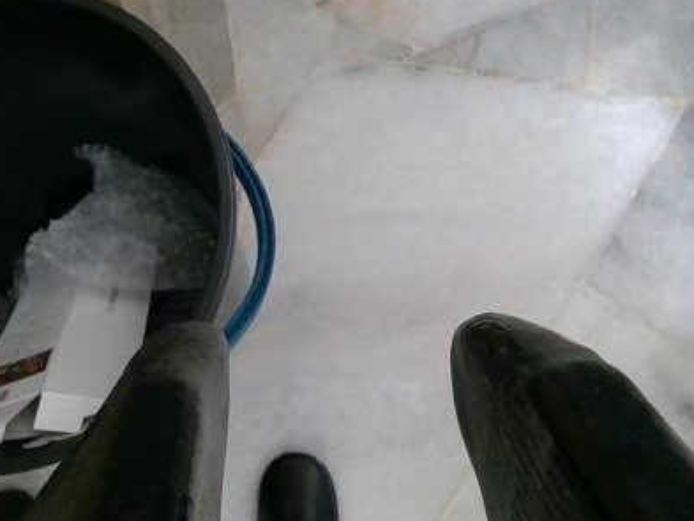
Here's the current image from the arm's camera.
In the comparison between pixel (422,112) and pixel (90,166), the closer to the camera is pixel (90,166).
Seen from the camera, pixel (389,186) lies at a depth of 26 inches.
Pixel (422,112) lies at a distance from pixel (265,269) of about 12 inches.
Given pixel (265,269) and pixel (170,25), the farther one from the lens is pixel (170,25).
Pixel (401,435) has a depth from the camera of 25 inches.
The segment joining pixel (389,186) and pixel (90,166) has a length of 11 inches.
